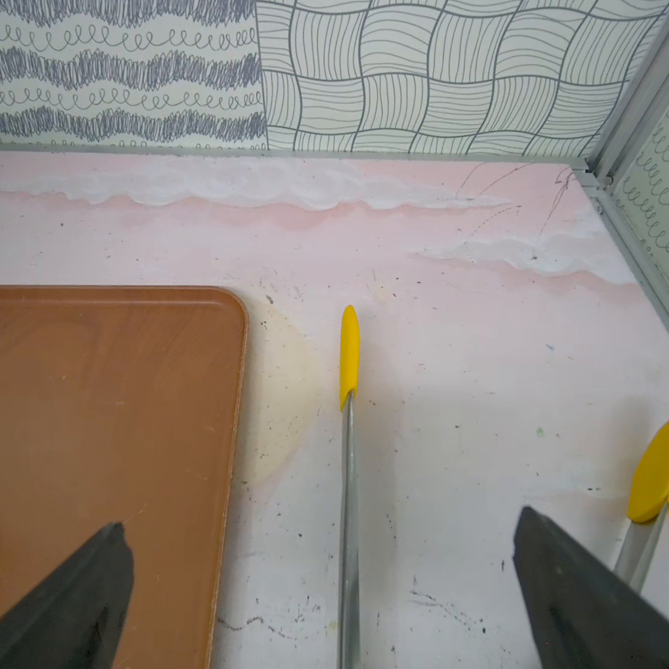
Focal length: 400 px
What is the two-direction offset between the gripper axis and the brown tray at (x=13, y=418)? 7.7 in to the left and 3.2 in down
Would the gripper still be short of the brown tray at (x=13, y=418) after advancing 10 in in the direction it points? no
